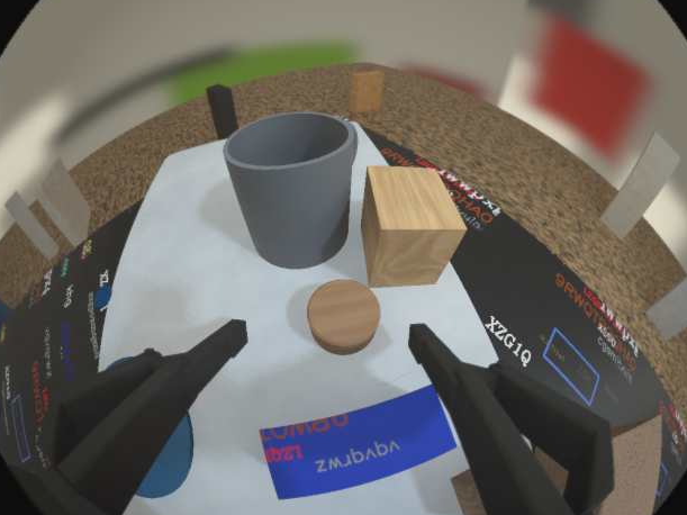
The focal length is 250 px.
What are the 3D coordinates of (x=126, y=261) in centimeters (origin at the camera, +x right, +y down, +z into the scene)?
(-20.2, 0.4, 17.0)

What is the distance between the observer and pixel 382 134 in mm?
1910

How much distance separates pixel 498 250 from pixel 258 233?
7.64 inches

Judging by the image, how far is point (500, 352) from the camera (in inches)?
5.35

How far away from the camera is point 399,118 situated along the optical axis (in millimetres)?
2173

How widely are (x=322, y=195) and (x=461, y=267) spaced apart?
0.396 feet

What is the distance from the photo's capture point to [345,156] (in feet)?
0.407

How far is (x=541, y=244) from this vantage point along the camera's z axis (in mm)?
196

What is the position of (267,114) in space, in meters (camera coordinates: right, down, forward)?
(-0.799, -1.481, 2.205)

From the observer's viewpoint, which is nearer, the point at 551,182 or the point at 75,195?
the point at 75,195

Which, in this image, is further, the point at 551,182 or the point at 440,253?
the point at 551,182

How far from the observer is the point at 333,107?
7.553ft

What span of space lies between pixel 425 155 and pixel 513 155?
3.620ft

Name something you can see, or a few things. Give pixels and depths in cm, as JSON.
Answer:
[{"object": "box", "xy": [356, 445], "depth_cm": 7.8}, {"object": "mug", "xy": [294, 195], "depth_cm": 12.1}, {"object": "cylinder", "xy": [343, 316], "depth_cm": 12.9}, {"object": "block", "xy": [407, 226], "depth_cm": 12.1}, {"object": "coin", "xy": [102, 296], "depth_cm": 14.5}]

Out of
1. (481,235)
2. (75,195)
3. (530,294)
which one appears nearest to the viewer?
(530,294)

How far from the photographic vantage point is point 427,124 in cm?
214.1

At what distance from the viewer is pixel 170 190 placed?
9.05 inches

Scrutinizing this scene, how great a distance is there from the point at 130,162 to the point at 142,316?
282.0 cm
